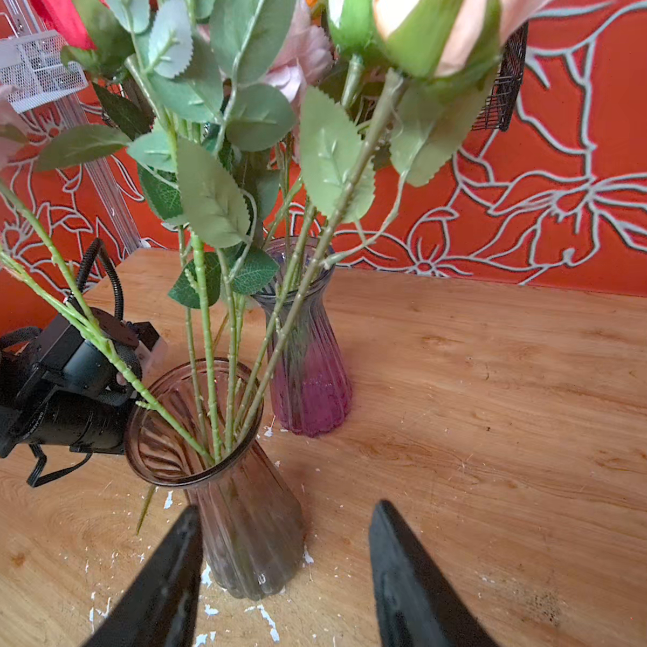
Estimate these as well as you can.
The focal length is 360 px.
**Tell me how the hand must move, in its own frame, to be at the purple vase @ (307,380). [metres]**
0.018 right, 0.162 down, 0.282 forward

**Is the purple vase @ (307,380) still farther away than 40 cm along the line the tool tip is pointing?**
No

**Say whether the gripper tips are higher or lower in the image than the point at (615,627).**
Higher

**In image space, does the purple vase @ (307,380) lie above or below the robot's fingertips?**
Above

